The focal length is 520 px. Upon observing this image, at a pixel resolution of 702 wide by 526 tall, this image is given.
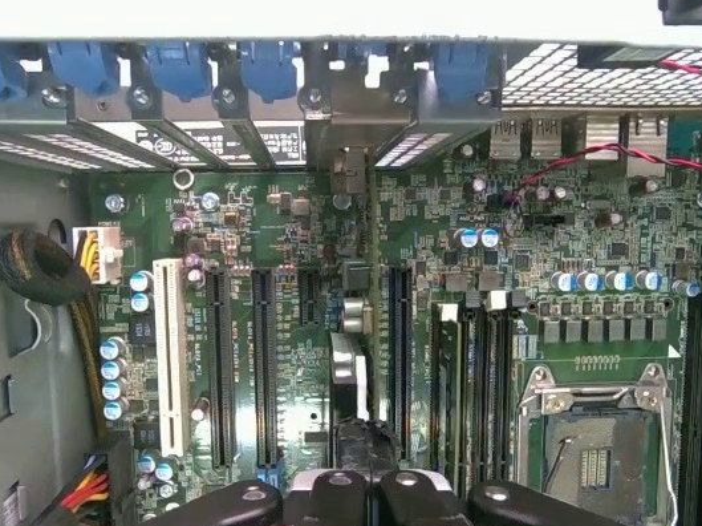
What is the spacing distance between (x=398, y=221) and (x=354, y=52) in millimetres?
120

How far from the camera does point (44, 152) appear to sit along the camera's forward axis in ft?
0.527

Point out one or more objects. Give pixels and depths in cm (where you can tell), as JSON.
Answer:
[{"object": "motherboard", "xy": [577, 336], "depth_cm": 23.8}, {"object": "blue latches", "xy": [181, 69], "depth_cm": 10.9}, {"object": "gpu", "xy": [352, 376]}]

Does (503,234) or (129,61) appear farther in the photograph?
(503,234)

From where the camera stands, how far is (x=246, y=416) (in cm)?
23.4

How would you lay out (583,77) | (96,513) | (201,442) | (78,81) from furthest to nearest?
1. (201,442)
2. (96,513)
3. (583,77)
4. (78,81)

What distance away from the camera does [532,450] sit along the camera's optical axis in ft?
0.805

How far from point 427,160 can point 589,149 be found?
0.203 feet

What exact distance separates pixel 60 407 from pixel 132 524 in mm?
64

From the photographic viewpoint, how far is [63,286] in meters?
0.175

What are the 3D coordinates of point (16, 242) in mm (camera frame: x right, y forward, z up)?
(-109, 166, 7)

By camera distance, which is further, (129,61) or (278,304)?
(278,304)

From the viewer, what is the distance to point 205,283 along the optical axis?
0.227m

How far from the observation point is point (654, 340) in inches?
9.74

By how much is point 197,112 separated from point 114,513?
177 mm

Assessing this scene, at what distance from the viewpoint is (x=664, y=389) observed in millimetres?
249

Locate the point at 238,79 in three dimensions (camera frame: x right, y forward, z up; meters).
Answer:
(-0.026, 0.120, 0.042)

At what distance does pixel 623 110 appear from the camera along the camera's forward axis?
20.4cm
